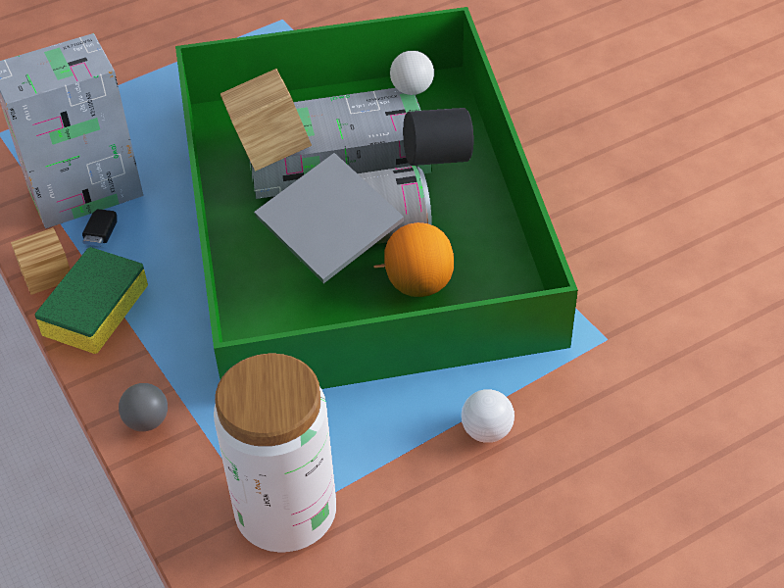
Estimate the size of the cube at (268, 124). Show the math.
Physical span ≈ 7.9 cm
Edge pixels: (249, 81), (283, 158)
Span in pixels = sqrt((283 - 249)^2 + (158 - 81)^2) = 84 px
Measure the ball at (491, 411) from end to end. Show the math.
Physical span ≈ 4.1 cm
Edge pixels: (469, 434), (506, 397)
Span in pixels = sqrt((506 - 469)^2 + (434 - 397)^2) = 52 px
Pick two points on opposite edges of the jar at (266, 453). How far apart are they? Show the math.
Physical span ≈ 7.6 cm
Edge pixels: (223, 461), (329, 443)
Span in pixels = sqrt((329 - 223)^2 + (461 - 443)^2) = 108 px
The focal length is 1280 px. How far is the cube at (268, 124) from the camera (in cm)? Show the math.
Distance from the camera = focal length * physical span / span in pixels = 1280 * 7.9 / 84 = 120.4 cm
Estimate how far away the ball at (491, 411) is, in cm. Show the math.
Distance from the camera = focal length * physical span / span in pixels = 1280 * 4.1 / 52 = 100.9 cm
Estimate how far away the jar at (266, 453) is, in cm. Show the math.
Distance from the camera = focal length * physical span / span in pixels = 1280 * 7.6 / 108 = 90.1 cm
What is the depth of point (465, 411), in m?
1.025
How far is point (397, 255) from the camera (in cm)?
110.7
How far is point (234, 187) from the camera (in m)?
1.248
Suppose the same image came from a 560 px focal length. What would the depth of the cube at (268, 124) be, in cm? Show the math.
Distance from the camera = focal length * physical span / span in pixels = 560 * 7.9 / 84 = 52.7 cm
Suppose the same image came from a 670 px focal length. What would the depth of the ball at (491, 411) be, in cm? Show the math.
Distance from the camera = focal length * physical span / span in pixels = 670 * 4.1 / 52 = 52.8 cm
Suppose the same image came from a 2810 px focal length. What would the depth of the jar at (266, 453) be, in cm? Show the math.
Distance from the camera = focal length * physical span / span in pixels = 2810 * 7.6 / 108 = 197.7 cm
